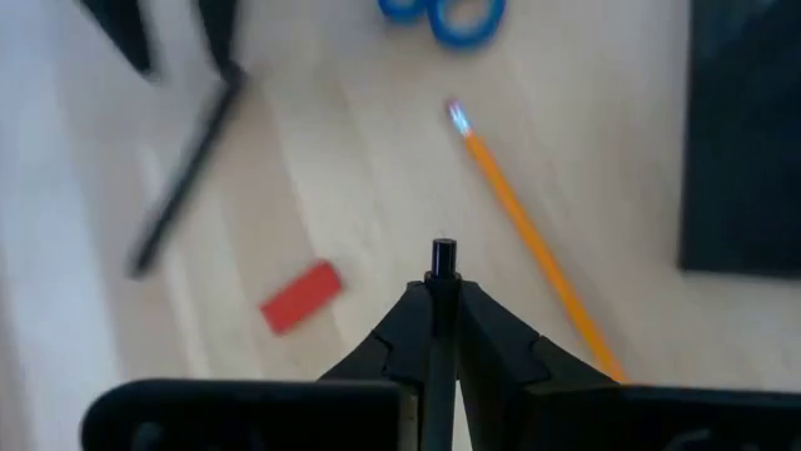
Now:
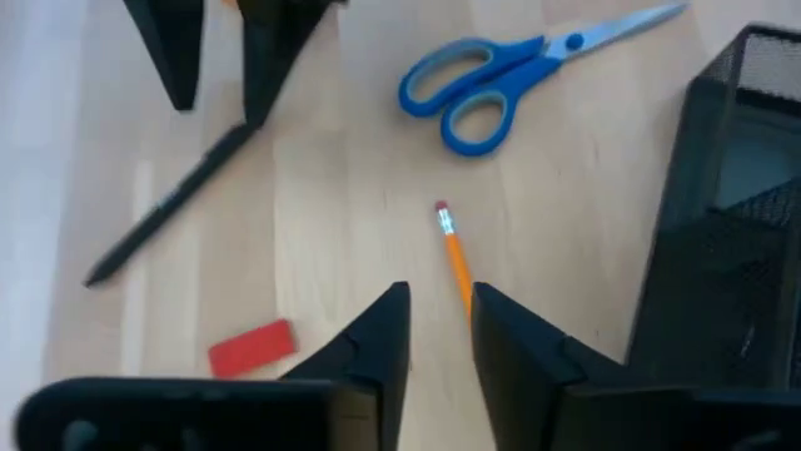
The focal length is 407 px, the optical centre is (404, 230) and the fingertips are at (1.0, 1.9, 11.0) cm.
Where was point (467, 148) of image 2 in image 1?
[464, 35]
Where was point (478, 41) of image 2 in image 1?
out of view
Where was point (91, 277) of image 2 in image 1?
[131, 268]
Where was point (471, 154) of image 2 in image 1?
[470, 42]
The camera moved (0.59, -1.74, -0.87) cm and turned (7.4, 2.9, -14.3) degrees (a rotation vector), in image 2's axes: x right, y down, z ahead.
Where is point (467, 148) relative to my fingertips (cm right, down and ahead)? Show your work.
Match in image 1: (464, 35)
Lens distortion: small
With the camera's turn undone = (464, 35) rotated by (-7.4, -2.9, 14.3) degrees = (478, 114)
Parallax in y = 114 - 148 = -34 px
Pixels from centre = 114 - 230 = -116 px
Depth = (focal length * move down - pixels from centre * move ahead) / parallax = (407 * (-1.74) - (-116) * (-0.87)) / (-34) = (-708.18 - 100.92) / (-34) = -809.1 / (-34) = 23.8 cm
Right of the camera = (x - centre x) * depth / focal length = (467 - 404) * 23.8 / 407 = 3.7 cm
Down from the camera = (y - centre y) * depth / focal length = (148 - 230) * 23.8 / 407 = -4.8 cm
From the fingertips = (right, down, depth) - fingertips = (3.7, -4.8, 23.8) - (1.0, 1.9, 11.0) = (2.7, -6.7, 12.8) cm
Is that point where the fingertips would close? no
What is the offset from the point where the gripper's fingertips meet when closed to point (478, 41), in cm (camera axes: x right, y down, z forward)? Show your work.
Match in image 1: out of view, so can't triangulate
Depth by eye ~ 25.7 cm
Right of the camera = (x - centre x) * depth / focal length = (478 - 404) * 25.7 / 407 = 4.7 cm
Down from the camera = (y - centre y) * depth / focal length = (41 - 230) * 25.7 / 407 = -11.9 cm
From the fingertips = (right, down, depth) - fingertips = (4.7, -11.9, 25.7) - (1.0, 1.9, 11.0) = (3.7, -13.8, 14.7) cm
Is that point where the fingertips would close? no
